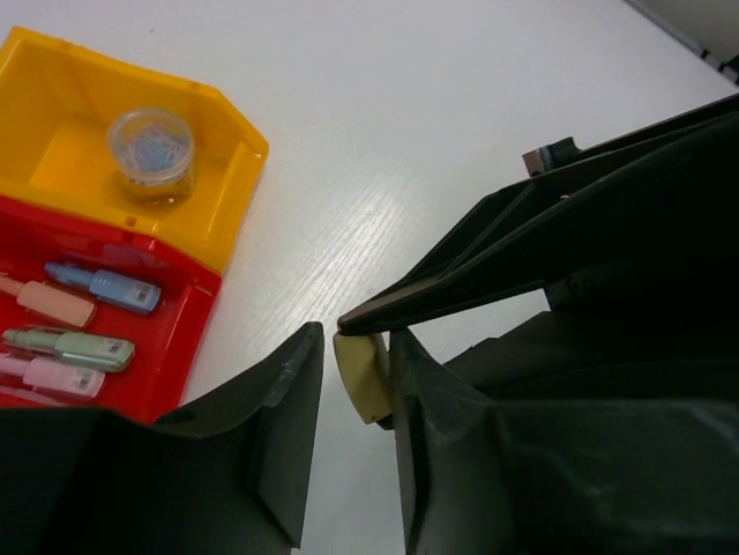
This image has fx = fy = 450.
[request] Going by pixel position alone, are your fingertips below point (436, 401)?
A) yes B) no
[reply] B
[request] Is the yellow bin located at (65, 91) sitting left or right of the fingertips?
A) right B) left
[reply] B
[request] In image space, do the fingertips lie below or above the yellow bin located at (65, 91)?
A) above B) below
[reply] B
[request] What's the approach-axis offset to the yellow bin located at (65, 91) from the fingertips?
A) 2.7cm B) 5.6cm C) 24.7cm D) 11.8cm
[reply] C
